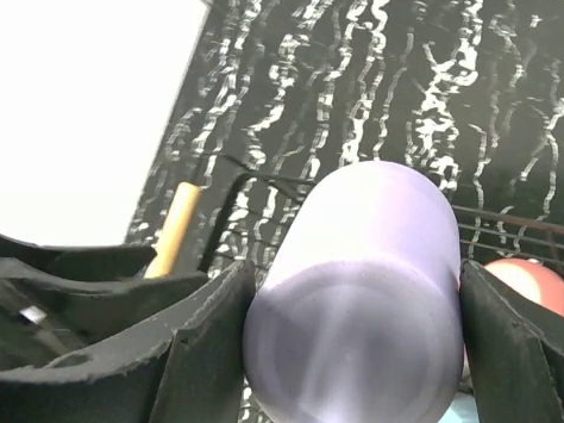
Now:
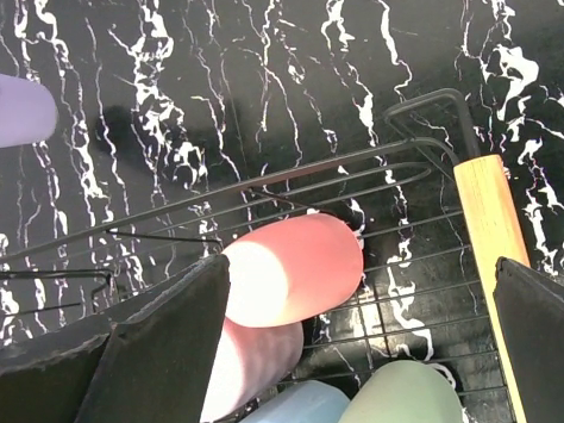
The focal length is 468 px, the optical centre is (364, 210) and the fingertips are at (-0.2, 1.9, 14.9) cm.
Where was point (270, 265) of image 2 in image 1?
[531, 293]
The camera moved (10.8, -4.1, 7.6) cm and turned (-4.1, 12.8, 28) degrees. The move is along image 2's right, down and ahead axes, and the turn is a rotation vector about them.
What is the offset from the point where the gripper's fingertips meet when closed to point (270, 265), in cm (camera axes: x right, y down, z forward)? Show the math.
In image 1: (531, 293)
Lens distortion: small
Without the rotation = (531, 293) rotated by (4.1, -12.8, -28) degrees = (433, 198)
Shift in x = 433 - 270 = 163 px
Pixels from centre = 433 - 364 = 69 px
Depth = (focal length * move right - pixels from centre * move ahead) / shift = (468 * 10.8 - 69 * 7.6) / 163 = (5054.4 - 524.4) / 163 = 4530 / 163 = 27.8 cm
Right of the camera = (x - centre x) * depth / focal length = (270 - 364) * 27.8 / 468 = -5.6 cm
Down from the camera = (y - centre y) * depth / focal length = (265 - 210) * 27.8 / 468 = 3.3 cm
From the fingertips = (right, down, depth) - fingertips = (-5.6, 3.3, 27.8) - (-0.2, 1.9, 14.9) = (-5.4, 1.4, 12.9) cm
Would closing now pinch that exact spot? no
